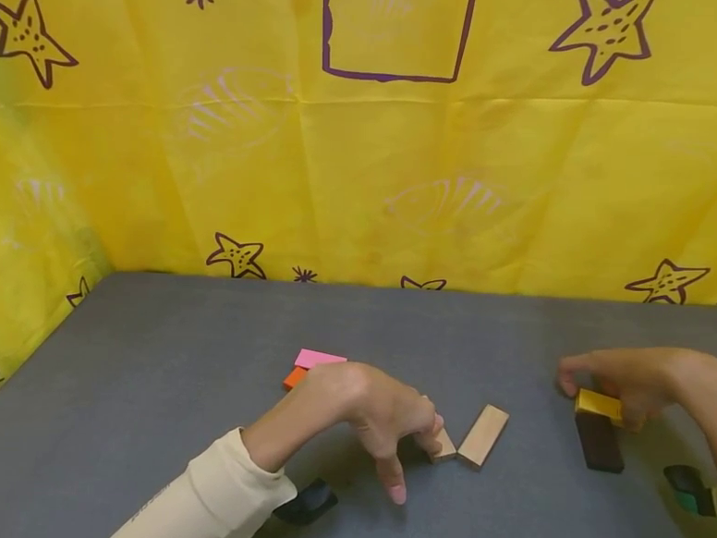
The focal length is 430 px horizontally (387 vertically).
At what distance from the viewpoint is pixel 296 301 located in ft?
2.106

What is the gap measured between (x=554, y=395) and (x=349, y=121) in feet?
1.397

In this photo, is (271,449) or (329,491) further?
(329,491)

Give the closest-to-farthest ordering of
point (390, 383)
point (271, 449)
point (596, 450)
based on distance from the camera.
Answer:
point (271, 449)
point (390, 383)
point (596, 450)

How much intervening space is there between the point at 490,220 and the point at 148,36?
1.565 ft

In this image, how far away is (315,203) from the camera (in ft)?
1.919

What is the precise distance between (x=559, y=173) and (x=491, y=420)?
0.339 metres

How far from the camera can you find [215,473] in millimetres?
309

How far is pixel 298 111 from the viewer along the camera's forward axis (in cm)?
50.3

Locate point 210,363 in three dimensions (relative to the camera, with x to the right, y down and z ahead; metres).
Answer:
(-0.188, 0.133, 0.537)

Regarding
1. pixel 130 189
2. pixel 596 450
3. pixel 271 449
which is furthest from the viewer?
pixel 130 189

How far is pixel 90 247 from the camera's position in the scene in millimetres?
680

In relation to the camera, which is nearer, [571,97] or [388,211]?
[571,97]

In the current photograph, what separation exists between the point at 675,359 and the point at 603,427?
13.6 centimetres

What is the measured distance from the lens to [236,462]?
0.311m

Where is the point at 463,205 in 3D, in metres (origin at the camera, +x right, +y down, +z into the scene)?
(0.138, -0.094, 0.573)

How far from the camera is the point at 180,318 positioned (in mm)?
602

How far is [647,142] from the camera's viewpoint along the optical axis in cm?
51.4

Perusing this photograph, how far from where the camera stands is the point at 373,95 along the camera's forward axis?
473mm

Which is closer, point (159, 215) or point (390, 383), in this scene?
point (390, 383)

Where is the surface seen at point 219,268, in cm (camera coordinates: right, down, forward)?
(-22.6, -0.1, 68.7)

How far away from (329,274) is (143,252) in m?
0.305

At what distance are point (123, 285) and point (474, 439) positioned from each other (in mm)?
573
